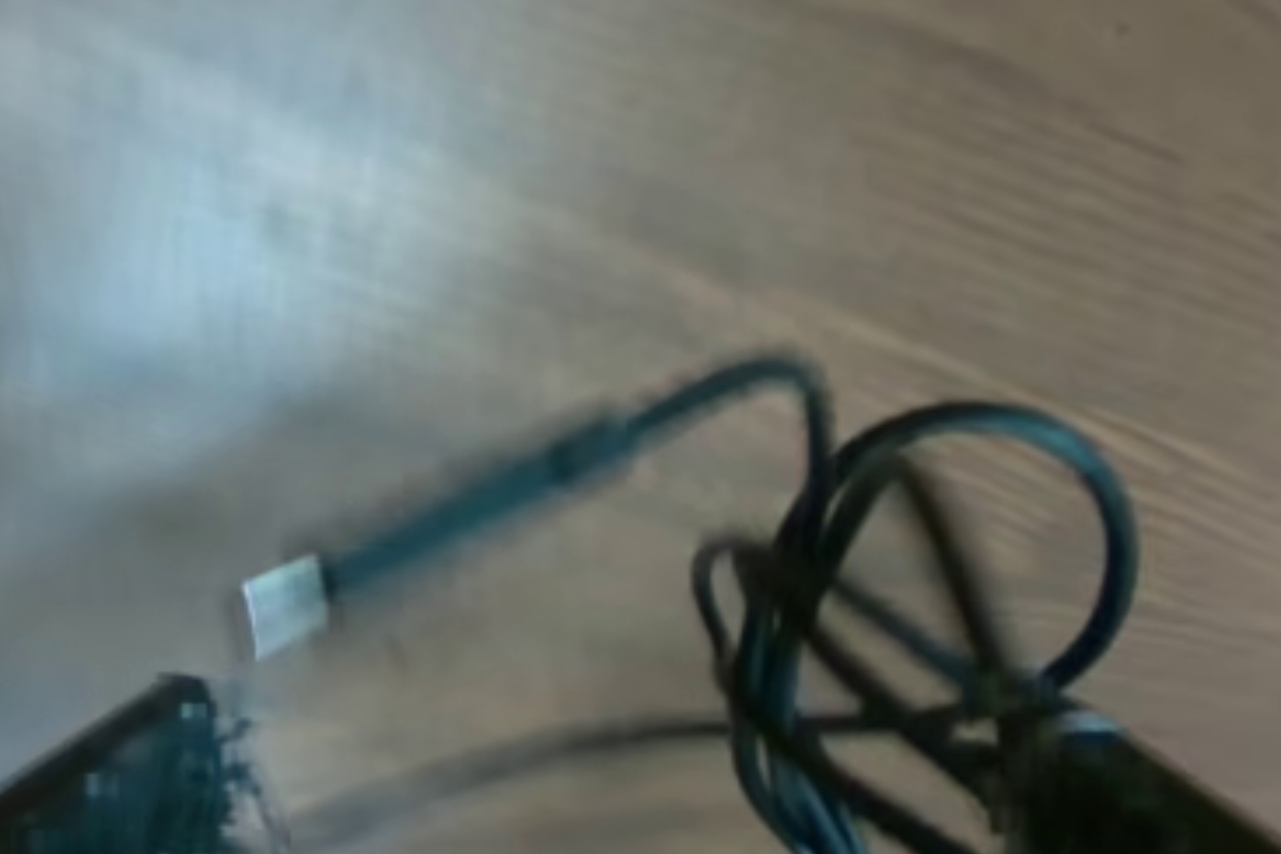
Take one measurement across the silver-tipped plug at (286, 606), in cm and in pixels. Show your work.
Physical size ≈ 2.2 cm
Endpoints: (247, 619), (327, 593)
Size in the image = √((327 − 247)² + (619 − 593)²) = 84 px
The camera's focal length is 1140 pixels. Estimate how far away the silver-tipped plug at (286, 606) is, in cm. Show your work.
Distance from the camera = focal length × physical size ÷ size in the image = 1140 × 2.2 ÷ 84 = 29.9 cm
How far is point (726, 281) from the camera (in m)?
0.38
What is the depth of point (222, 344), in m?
0.30
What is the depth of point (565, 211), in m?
0.35
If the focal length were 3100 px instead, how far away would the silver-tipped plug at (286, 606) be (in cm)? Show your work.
Distance from the camera = focal length × physical size ÷ size in the image = 3100 × 2.2 ÷ 84 = 81.2 cm
